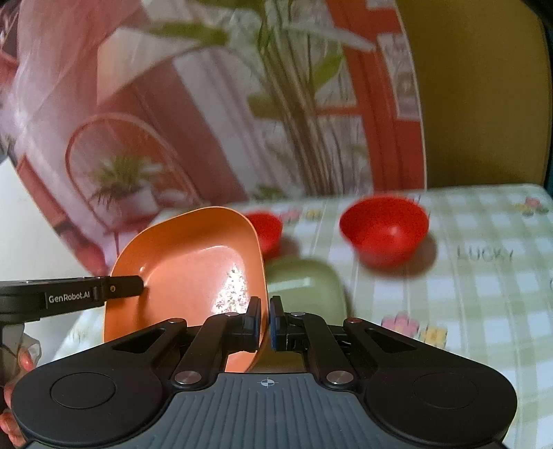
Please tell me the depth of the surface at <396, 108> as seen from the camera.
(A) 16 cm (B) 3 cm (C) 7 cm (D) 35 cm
(D)
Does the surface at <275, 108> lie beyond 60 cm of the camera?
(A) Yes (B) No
(B)
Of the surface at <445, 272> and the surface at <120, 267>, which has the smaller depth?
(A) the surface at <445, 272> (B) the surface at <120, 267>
(B)
